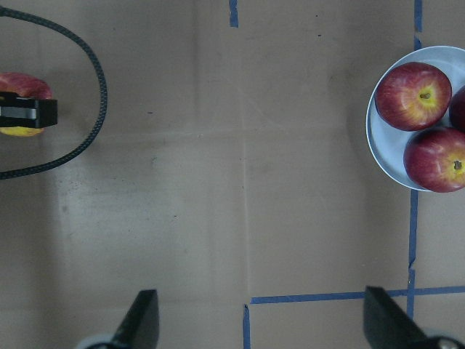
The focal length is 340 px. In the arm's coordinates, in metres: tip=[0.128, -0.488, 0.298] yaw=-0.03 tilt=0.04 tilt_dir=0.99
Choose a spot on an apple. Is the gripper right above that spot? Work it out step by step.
Apple: pixel (414, 94)
Where the gripper would land: (240, 202)
Gap right in the image ≈ 0.190 m
Gap up in the image ≈ 0.128 m
Image right, in the arm's axes = (cos(yaw), sin(yaw)) = (cos(-0.03), sin(-0.03)) = (1.000, -0.030)
Image up, in the arm's axes = (-sin(yaw), cos(yaw)) = (0.030, 1.000)
Move = gap right × image right + gap up × image up = 0.190 × (1.000, -0.030) + 0.128 × (0.030, 1.000) = (0.194, 0.122) m
Goal = tip + move = (0.128, -0.488) + (0.194, 0.122) = (0.322, -0.366) m
Distance to move = √(0.194² + 0.122²) = 0.229 m
Lined up (within 0.02 m)? 0.229 ≥ 0.02, so no
